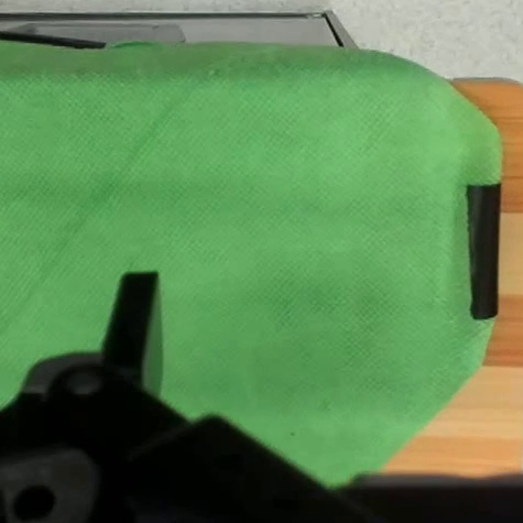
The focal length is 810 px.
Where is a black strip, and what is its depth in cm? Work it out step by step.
Location: (482, 252)
Endpoints: (483, 185), (483, 319)
Apparent span = 319 - 185 = 134 px
True span: about 5.3 cm
Distance from the camera = focal length * true span / apparent span = 810 * 5.3 / 134 = 32.0 cm
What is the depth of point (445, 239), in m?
0.31
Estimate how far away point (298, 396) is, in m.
0.34
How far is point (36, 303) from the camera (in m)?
0.33
